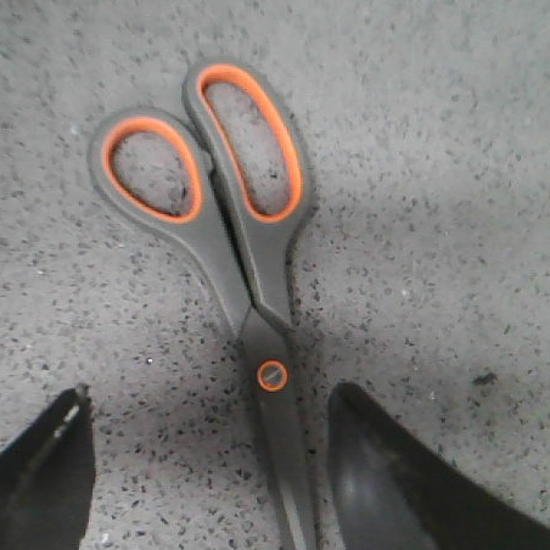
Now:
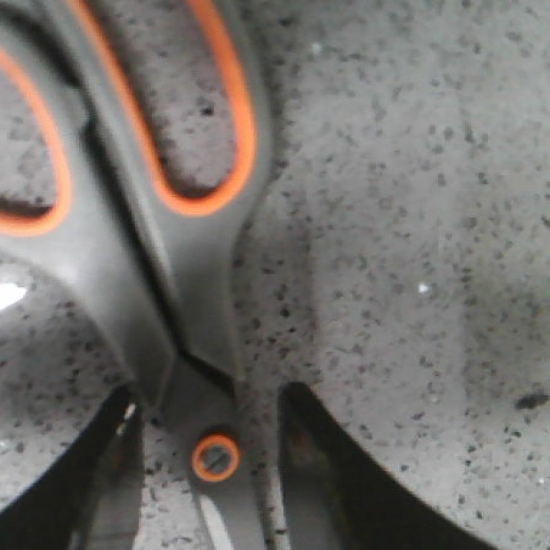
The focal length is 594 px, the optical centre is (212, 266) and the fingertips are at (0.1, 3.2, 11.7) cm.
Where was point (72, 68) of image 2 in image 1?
[205, 143]
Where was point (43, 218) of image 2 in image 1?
[182, 216]
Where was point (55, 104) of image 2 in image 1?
[197, 155]
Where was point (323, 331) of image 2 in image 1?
[340, 312]
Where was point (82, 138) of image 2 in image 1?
[208, 176]
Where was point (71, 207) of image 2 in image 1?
[199, 210]
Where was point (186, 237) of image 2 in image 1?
[260, 235]
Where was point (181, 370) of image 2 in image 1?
[254, 315]
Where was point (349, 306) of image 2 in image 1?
[357, 298]
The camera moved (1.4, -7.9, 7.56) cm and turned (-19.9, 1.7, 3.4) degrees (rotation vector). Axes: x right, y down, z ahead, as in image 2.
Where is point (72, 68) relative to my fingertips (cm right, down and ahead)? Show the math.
Same point in image 1: (205, 143)
Lens distortion: small
Without the rotation = (205, 143) rotated by (19.9, -1.7, -3.4) degrees = (170, -98)
Shift in y = -98 − 68 = -166 px
Pixels from centre = -98 − 266 = -364 px
Depth = (focal length × move down − pixels from centre × move ahead) / shift = (594 × (-7.9) − (-364) × 7.56) / (-166) = (-4692.6 − (-2751.84)) / (-166) = -1940.76 / (-166) = 11.7 cm
Right of the camera = (x − centre x) × depth / focal length = (72 − 212) × 11.7 / 594 = -2.8 cm
Down from the camera = (y − centre y) × depth / focal length = (68 − 266) × 11.7 / 594 = -3.9 cm
Offset = (right, down, depth) − fingertips = (-2.8, -3.9, 11.7) − (0.1, 3.2, 11.7) = (-2.9, -7.1, 0.0) cm
Would closing now pinch that exact spot? no
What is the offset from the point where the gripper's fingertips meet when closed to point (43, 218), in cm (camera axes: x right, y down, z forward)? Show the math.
Same point in image 1: (182, 216)
Lens distortion: small
Without the rotation = (182, 216) rotated by (19.9, -1.7, -3.4) degrees = (151, -5)
Shift in y = -5 − 218 = -223 px
Pixels from centre = -5 − 266 = -271 px
Depth = (focal length × move down − pixels from centre × move ahead) / shift = (594 × (-7.9) − (-271) × 7.56) / (-223) = (-4692.6 − (-2048.76)) / (-223) = -2643.84 / (-223) = 11.9 cm
Right of the camera = (x − centre x) × depth / focal length = (43 − 212) × 11.9 / 594 = -3.4 cm
Down from the camera = (y − centre y) × depth / focal length = (218 − 266) × 11.9 / 594 = -1.0 cm
Offset = (right, down, depth) − fingertips = (-3.4, -1.0, 11.9) − (0.1, 3.2, 11.7) = (-3.5, -4.2, 0.2) cm
Would closing now pinch that exact spot? no
